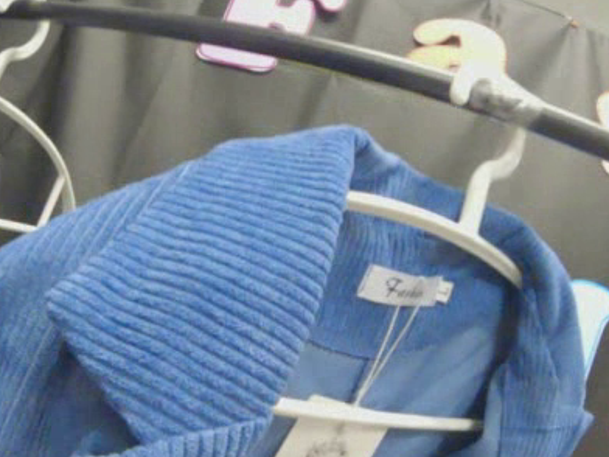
Relative to the camera, the curved black rail at (314, 55) sits at a depth of 25.2 cm.
In the real scene, the surface at (477, 347) and the curved black rail at (314, 55) are separated by 19.2 cm, point to point.
distance from the blue ribbed corduroy jacket at (64, 370) to the surface at (370, 247) is roughly 13.7 cm
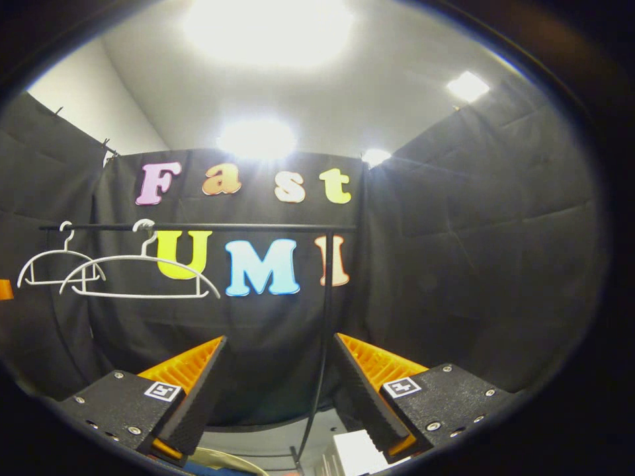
Relative to the camera, the surface at (335, 133) sits at a depth of 258.5 cm.
In the real scene, the surface at (248, 292) and the surface at (159, 237) are separated by 62.5 cm, point to point.
distance from the surface at (395, 288) to the surface at (309, 355) is roughly 65.5 cm
